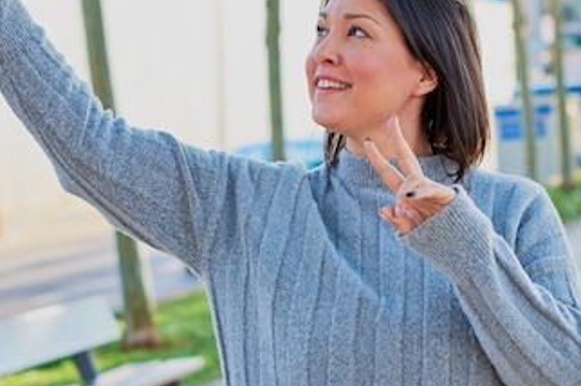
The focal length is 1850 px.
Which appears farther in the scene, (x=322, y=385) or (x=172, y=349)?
(x=172, y=349)

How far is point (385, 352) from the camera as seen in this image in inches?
101

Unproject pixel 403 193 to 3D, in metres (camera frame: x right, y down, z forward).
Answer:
(0.15, 0.00, 2.38)

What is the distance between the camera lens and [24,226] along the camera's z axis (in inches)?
1206

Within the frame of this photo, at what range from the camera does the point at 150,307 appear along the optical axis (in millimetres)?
13320

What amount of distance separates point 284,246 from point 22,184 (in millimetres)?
28740

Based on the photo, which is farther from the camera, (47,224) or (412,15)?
(47,224)

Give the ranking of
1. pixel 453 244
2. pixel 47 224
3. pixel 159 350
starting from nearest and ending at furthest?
pixel 453 244 → pixel 159 350 → pixel 47 224

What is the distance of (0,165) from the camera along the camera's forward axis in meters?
30.3

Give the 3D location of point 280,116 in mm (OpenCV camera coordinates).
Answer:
(-87, -677, 16351)

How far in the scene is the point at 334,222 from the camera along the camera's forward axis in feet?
8.93

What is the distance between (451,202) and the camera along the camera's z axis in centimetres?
238

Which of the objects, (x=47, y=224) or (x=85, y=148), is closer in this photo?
(x=85, y=148)

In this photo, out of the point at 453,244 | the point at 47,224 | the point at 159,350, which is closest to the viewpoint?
the point at 453,244

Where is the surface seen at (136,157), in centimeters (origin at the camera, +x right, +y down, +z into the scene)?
(-22, -5, 270)

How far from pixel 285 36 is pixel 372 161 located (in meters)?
38.4

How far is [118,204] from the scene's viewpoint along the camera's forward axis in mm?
2717

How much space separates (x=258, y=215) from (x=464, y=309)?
40 centimetres

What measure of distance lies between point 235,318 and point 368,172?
29 centimetres

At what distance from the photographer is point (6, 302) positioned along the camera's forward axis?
65.0ft

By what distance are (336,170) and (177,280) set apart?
58.6 feet

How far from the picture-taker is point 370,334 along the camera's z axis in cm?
257

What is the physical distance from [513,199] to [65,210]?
99.8 ft
